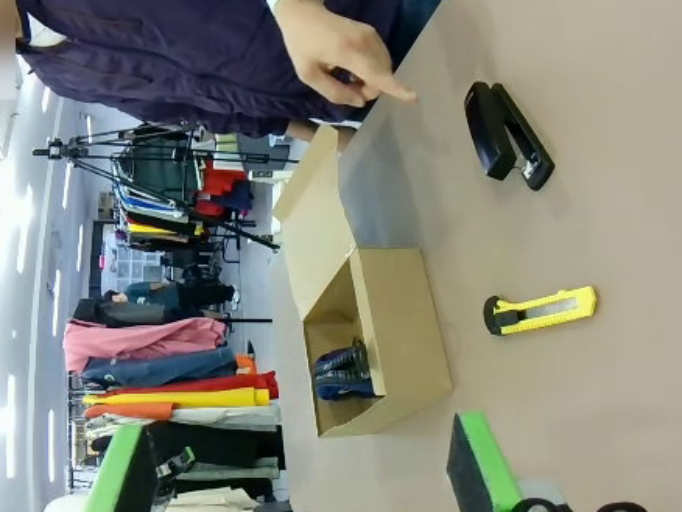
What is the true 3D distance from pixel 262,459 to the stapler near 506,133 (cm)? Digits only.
202.6

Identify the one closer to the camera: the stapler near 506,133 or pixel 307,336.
stapler near 506,133

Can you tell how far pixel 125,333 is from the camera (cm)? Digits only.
227.3

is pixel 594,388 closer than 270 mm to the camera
no

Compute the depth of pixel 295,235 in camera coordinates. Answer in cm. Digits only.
86.7

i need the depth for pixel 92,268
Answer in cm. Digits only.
636.6

